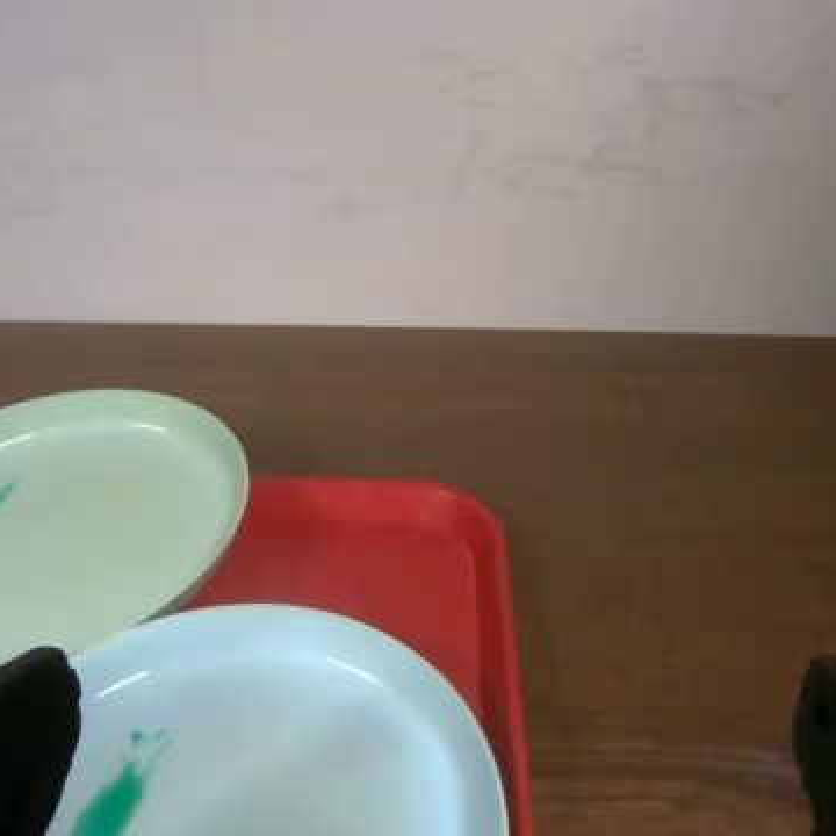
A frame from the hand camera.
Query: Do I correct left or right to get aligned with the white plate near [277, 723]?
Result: Left
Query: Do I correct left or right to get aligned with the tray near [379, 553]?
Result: Left
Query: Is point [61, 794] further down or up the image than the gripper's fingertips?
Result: Down
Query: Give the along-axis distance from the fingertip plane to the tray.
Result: Approximately 243 millimeters
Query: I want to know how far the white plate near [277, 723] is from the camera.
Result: Approximately 285 millimeters
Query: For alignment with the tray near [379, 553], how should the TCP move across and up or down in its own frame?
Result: 28 millimeters to the left and 149 millimeters down
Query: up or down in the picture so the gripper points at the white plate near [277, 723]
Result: Down
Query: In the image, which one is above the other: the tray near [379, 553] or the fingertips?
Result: The tray near [379, 553]
